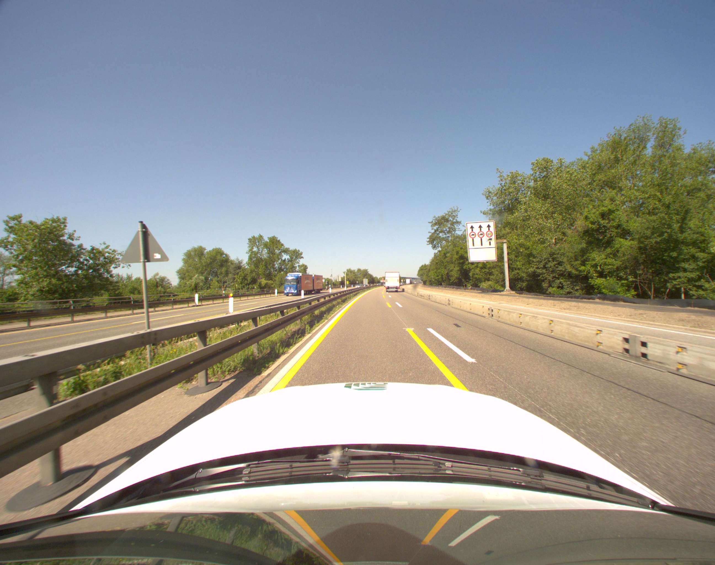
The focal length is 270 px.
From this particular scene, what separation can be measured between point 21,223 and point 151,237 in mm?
28042

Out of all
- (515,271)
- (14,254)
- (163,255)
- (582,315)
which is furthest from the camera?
(515,271)

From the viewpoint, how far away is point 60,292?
21953 millimetres

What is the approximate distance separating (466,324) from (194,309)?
24.9 meters

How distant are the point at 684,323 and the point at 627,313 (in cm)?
232

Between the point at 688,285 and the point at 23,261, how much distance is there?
1708 inches

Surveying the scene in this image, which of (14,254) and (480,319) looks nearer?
(480,319)

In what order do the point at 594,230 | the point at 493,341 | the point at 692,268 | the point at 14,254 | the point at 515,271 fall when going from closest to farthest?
the point at 493,341
the point at 692,268
the point at 594,230
the point at 14,254
the point at 515,271

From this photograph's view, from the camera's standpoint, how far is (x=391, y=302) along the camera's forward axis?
2179 cm

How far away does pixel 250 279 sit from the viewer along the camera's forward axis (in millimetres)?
54484

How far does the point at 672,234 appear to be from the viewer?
13.8m

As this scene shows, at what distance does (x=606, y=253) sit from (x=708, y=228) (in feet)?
14.2

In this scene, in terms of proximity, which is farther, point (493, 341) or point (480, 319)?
point (480, 319)

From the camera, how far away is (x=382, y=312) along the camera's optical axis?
14.3m

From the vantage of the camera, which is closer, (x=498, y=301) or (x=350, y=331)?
(x=350, y=331)

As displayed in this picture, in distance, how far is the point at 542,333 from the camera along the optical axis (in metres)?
7.62

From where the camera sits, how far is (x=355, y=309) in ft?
54.7

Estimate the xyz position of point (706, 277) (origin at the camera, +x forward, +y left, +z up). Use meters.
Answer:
(13.45, -17.30, 0.17)

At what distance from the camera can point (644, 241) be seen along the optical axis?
15521mm

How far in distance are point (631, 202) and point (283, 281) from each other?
238ft

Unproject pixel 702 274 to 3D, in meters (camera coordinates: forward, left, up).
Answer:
(13.33, -16.94, 0.31)

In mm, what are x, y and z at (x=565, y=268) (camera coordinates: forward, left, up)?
(22246, -16865, 989)

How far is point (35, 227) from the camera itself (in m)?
19.9
